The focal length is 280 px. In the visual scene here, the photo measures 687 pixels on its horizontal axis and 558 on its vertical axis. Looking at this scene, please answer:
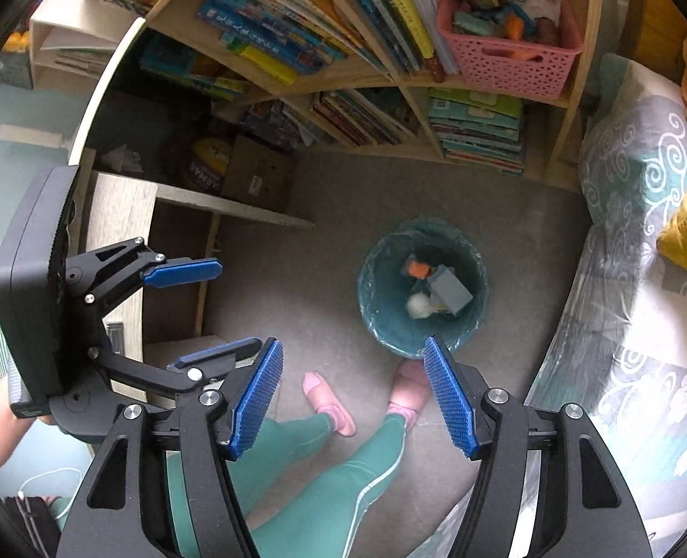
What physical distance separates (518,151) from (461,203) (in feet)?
0.77

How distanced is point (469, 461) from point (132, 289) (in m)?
0.92

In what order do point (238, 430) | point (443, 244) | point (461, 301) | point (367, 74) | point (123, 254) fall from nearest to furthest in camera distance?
point (238, 430), point (123, 254), point (367, 74), point (443, 244), point (461, 301)

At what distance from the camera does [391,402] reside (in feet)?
2.42

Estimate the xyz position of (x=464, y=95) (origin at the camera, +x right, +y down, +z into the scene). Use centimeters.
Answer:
(24.5, -37.2, 43.6)

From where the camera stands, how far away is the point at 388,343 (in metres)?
0.50

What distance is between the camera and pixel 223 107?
0.62m

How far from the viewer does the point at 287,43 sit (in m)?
0.38

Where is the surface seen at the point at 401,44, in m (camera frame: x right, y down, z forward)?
(0.083, -0.351, 0.300)

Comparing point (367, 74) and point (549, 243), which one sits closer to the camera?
point (367, 74)

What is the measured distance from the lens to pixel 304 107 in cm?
58.7

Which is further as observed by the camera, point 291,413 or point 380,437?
point 291,413

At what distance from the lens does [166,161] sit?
2.133 ft

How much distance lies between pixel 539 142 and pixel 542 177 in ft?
0.32

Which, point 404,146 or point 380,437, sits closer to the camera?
point 380,437

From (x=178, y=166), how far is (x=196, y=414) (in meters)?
0.86

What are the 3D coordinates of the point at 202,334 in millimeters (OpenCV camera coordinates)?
(-703, 278, 1241)

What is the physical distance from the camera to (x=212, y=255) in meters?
1.13

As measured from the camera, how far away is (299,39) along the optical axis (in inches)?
14.81

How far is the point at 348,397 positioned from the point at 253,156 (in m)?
0.83

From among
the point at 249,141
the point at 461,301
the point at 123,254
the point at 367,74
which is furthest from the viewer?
the point at 249,141

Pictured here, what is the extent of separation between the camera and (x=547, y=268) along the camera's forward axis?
58.3 centimetres

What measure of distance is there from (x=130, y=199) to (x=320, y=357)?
0.74 metres
